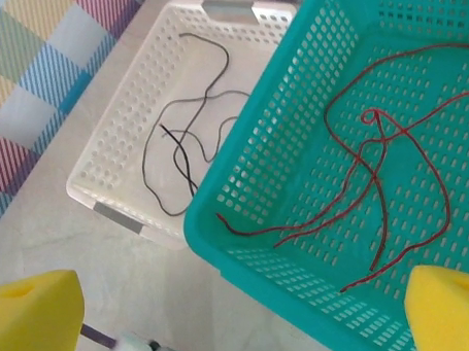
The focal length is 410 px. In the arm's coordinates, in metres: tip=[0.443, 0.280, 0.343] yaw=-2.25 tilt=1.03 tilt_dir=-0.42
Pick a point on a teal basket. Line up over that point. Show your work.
Teal basket: pixel (379, 2)
Spot straight below the gripper: (373, 339)
Error right in the image ≈ 0.059 m
Error up in the image ≈ 0.339 m
Image right, in the arm's axes = (cos(yaw), sin(yaw)) = (cos(-2.25), sin(-2.25)) = (-0.628, -0.778)
Image up, in the arm's axes = (-sin(yaw), cos(yaw)) = (0.778, -0.628)
Move = error right × image right + error up × image up = 0.059 × (-0.628, -0.778) + 0.339 × (0.778, -0.628) = (0.227, -0.259) m
New position = tip + move = (0.443, 0.280) + (0.227, -0.259) = (0.670, 0.021) m
Length of the move = √(0.227² + (-0.259)²) = 0.344 m
Lined up before the move (within 0.02 m)? 0.344 ≥ 0.02, so no
